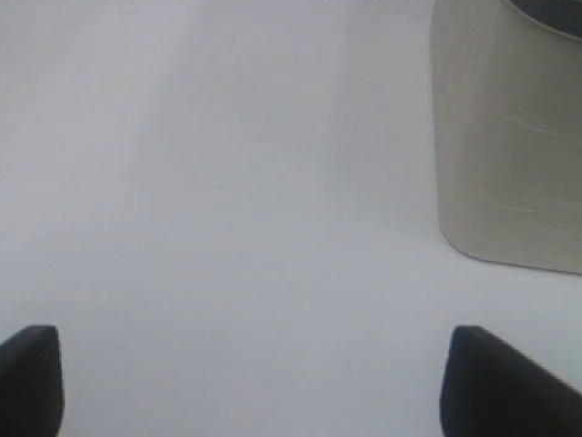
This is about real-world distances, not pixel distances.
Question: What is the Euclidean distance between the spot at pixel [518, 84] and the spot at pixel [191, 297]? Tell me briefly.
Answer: Approximately 237 mm.

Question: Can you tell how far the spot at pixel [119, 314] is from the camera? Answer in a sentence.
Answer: The spot at pixel [119, 314] sits about 397 mm away.

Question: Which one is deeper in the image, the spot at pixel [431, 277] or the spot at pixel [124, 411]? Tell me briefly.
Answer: Looks like the spot at pixel [431, 277].

